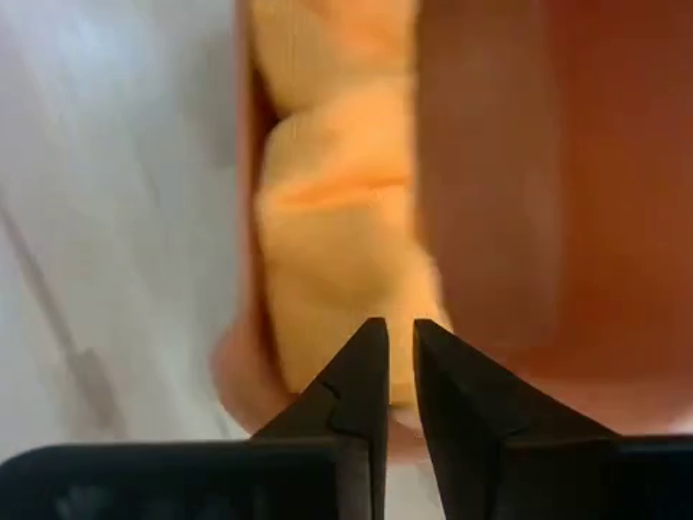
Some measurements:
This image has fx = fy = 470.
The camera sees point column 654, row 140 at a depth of 21 centimetres.
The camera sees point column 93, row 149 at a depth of 20 centimetres.
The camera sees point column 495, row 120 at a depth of 20 centimetres.
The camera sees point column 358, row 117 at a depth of 14 centimetres.
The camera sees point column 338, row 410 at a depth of 6 centimetres.
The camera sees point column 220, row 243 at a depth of 20 centimetres.
